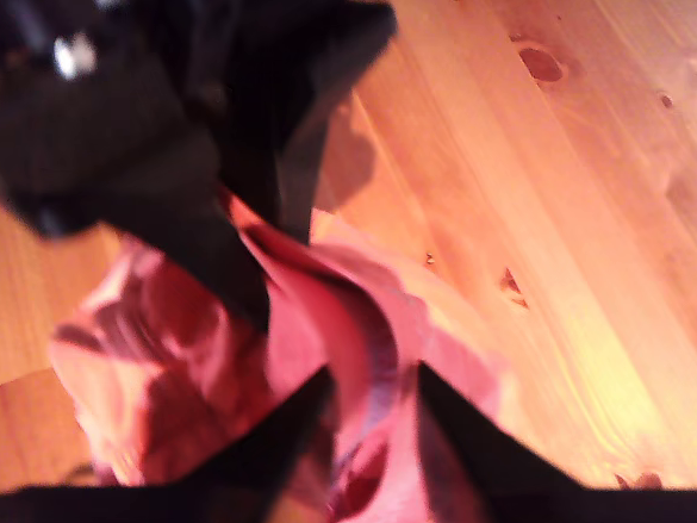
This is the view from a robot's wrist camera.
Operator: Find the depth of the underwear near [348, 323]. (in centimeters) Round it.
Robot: 13 centimeters
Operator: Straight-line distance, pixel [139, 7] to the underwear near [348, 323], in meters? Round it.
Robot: 0.08 meters
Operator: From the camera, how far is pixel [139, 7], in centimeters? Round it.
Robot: 8 centimeters
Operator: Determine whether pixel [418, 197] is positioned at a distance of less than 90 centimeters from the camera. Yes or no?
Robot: yes
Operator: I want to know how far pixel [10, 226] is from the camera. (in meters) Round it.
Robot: 0.34 meters
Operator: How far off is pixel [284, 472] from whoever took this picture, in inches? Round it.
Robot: 3 inches
